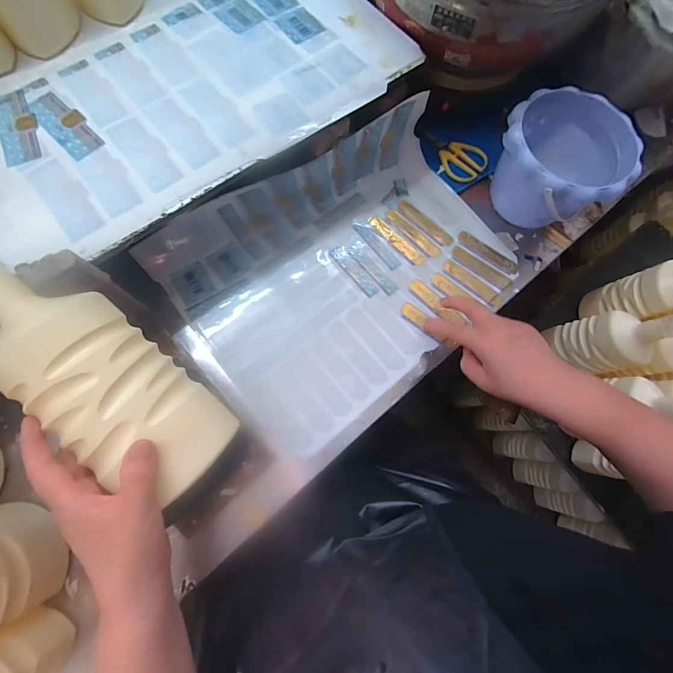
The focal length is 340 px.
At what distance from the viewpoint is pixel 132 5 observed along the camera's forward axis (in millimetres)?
384

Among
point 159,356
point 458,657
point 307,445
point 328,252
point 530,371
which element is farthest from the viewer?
point 328,252

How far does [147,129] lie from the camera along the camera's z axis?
1.148 feet

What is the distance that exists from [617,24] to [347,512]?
2.314 ft

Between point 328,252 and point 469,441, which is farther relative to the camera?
point 469,441

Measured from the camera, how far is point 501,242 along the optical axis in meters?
0.484

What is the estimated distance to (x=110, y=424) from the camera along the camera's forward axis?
0.257 metres

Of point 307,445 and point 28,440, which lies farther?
point 307,445

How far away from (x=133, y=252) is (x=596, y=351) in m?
0.715

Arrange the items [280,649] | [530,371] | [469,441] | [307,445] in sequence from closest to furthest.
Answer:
[280,649] < [530,371] < [307,445] < [469,441]

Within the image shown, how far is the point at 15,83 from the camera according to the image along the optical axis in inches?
14.17

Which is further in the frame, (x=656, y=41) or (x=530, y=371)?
(x=656, y=41)

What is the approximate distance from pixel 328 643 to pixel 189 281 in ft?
1.273

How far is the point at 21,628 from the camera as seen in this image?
0.293 meters

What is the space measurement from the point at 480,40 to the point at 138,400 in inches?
19.46

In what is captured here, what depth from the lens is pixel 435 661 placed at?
0.186 metres

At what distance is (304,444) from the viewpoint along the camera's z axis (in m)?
0.397

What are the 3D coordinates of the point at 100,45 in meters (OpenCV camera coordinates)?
(-0.259, -0.319, 0.377)

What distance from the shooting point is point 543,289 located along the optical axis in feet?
3.528

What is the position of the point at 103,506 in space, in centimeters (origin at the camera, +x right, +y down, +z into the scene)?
(-17.0, 12.4, 25.1)

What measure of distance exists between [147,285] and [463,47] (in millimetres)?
456

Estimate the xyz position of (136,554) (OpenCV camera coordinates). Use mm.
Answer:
(-144, 157, 248)

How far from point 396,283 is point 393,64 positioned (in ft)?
0.805
